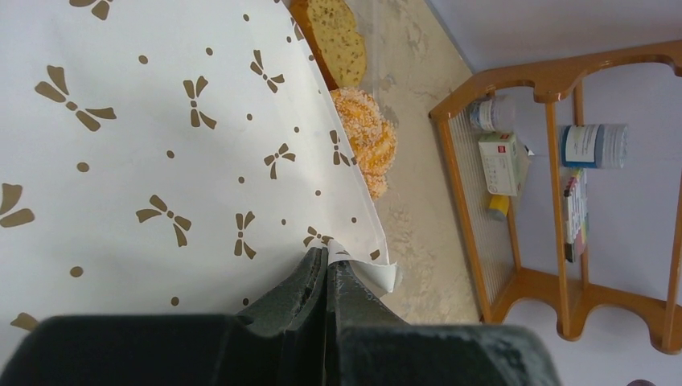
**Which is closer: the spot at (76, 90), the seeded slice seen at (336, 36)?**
The spot at (76, 90)

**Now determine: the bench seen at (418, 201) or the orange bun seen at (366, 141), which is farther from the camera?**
The bench

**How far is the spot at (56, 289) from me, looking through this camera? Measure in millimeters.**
102 millimetres

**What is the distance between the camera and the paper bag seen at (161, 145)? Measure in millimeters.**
122 millimetres

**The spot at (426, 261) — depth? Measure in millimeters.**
568 millimetres

